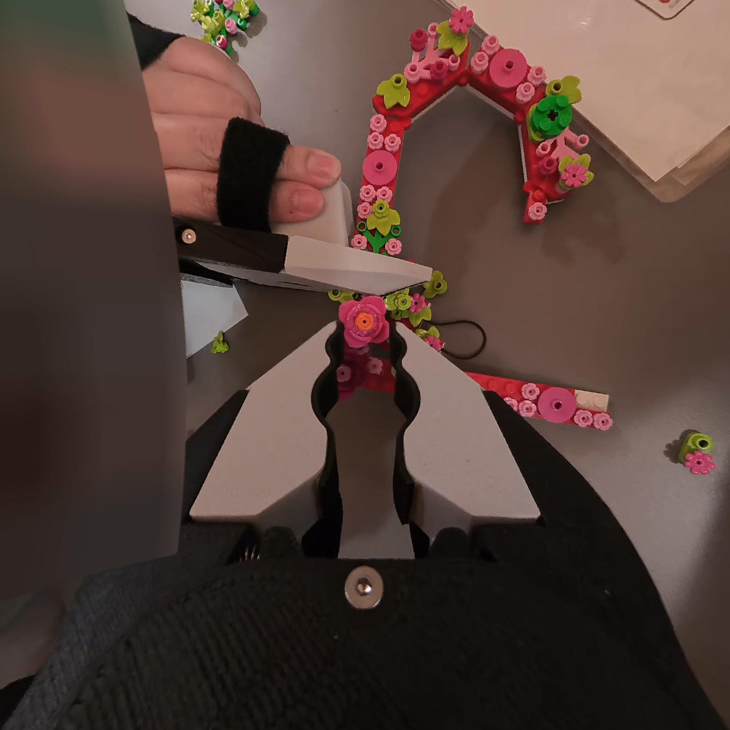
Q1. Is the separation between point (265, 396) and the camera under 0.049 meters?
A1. Nope

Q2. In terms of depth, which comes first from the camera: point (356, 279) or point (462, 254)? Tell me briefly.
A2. The nearer one is point (356, 279).

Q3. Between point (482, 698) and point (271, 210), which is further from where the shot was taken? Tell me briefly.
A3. It would be point (271, 210).

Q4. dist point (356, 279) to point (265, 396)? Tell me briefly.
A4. Estimated: 0.071 meters.

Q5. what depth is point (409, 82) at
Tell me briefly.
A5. The camera is 0.146 meters from point (409, 82).

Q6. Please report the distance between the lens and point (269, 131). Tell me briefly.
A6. Maybe 0.132 meters.

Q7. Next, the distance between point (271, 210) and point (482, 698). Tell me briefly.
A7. Just about 0.155 meters.

